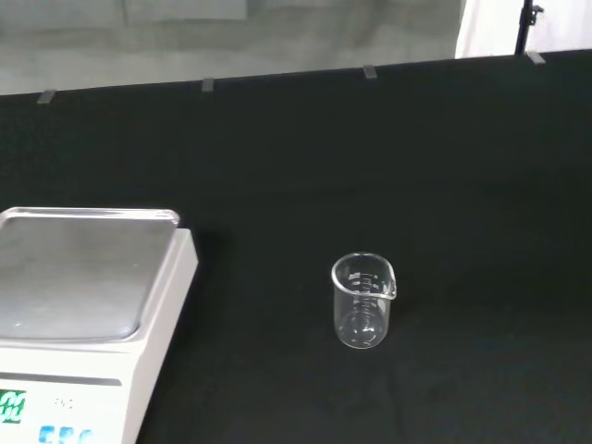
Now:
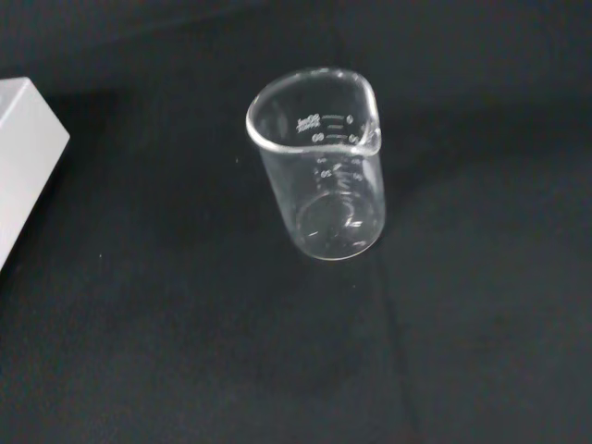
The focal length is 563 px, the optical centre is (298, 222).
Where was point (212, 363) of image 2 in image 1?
[300, 396]
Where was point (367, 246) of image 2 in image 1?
[376, 343]
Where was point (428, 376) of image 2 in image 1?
[410, 408]
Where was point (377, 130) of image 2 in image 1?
[395, 286]
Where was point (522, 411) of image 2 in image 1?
[453, 425]
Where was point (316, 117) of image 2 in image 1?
[358, 273]
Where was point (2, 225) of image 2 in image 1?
[174, 313]
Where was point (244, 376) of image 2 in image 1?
[318, 403]
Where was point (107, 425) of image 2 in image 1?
[248, 424]
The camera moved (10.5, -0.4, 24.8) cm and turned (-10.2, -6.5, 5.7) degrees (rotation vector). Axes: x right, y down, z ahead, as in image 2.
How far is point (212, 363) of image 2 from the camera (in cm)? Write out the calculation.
In image 1: (300, 396)
Lens distortion: small
Corrected for the turn = (300, 396) rotated by (10.2, 6.5, -5.7) degrees = (375, 288)
Parallax in x = 375 − 212 = 163 px
Pixels from centre = 375 − 298 = 77 px
Depth = (focal length × move right − pixels from centre × move ahead) ÷ parallax = (563 × 10.5 − 77 × 24.8) ÷ 163 = (5911.5 − 1909.6) ÷ 163 = 4001.9 ÷ 163 = 24.6 cm
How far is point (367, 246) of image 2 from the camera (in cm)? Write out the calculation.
In image 1: (376, 343)
Lens distortion: small
Corrected for the turn = (376, 343) rotated by (10.2, 6.5, -5.7) degrees = (447, 231)
Parallax in x = 447 − 367 = 80 px
Pixels from centre = 447 − 298 = 149 px
Depth = (focal length × move right − pixels from centre × move ahead) ÷ parallax = (563 × 10.5 − 149 × 24.8) ÷ 80 = (5911.5 − 3695.2) ÷ 80 = 2216.3 ÷ 80 = 27.7 cm
